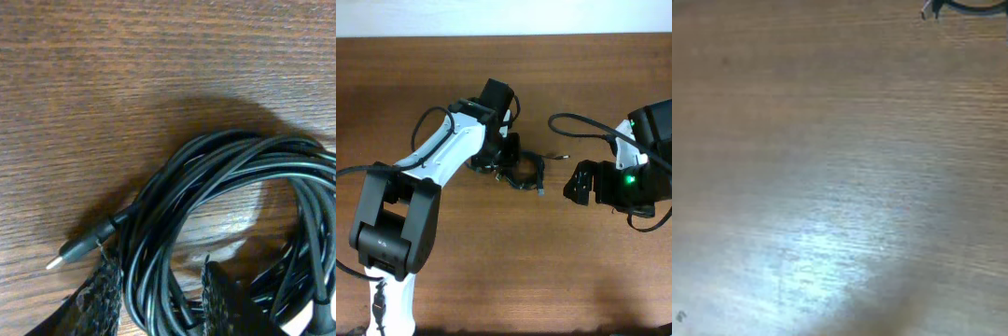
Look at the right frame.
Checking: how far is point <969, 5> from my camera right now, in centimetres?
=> Roughly 30.0cm from the viewpoint.
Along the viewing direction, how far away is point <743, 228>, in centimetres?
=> Around 47.0cm.
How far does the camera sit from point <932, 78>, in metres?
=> I'd estimate 0.324m.
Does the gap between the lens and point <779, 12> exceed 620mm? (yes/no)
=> No
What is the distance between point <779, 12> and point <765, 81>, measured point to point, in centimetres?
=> The distance is about 4.9cm.
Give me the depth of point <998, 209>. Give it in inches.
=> Point <998, 209> sits about 12.3in away.
